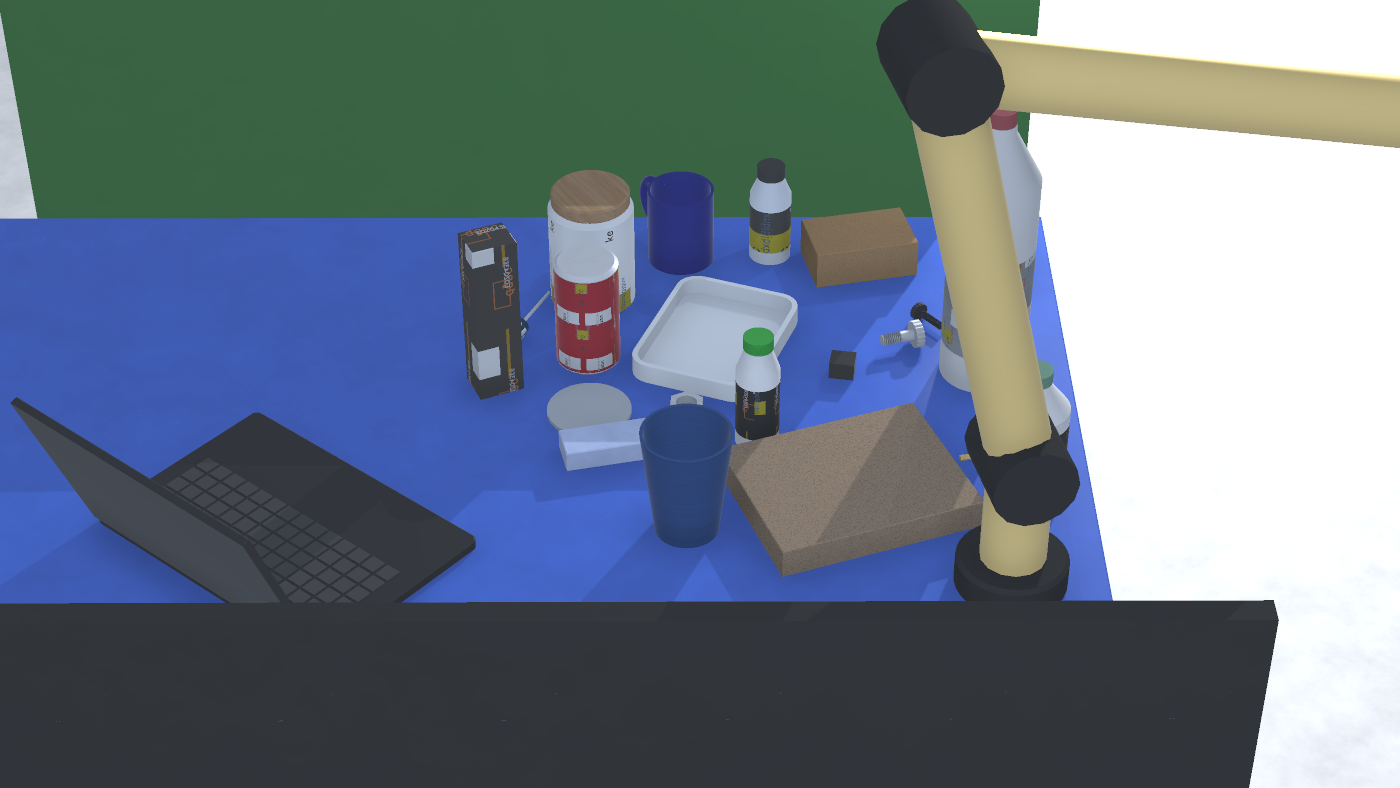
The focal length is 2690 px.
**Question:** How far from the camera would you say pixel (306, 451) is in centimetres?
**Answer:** 263 cm.

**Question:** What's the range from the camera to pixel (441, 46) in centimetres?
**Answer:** 310 cm.

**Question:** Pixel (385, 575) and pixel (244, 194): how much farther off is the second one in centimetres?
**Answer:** 74 cm.

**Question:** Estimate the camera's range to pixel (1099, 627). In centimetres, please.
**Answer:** 183 cm.

